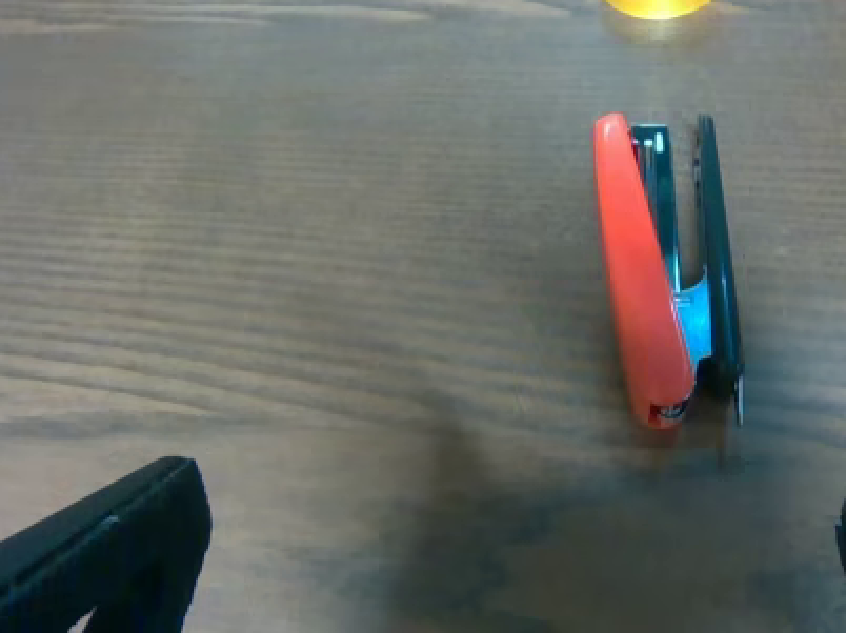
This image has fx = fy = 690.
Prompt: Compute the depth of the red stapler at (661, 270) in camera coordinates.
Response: 189 millimetres

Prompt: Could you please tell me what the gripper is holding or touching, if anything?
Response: Nothing at all

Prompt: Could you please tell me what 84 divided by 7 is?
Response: 84 divided by 7 is 12.

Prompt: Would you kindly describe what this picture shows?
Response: A red and black stapler lies on a wood-grain surface, with dark gripper parts at the lower edges and part of a bright yellow object at the top.

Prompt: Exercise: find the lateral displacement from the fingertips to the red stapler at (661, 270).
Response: 40 millimetres right

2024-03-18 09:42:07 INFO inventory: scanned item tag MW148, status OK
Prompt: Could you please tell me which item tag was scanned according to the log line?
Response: The scanned item tag was MW148.

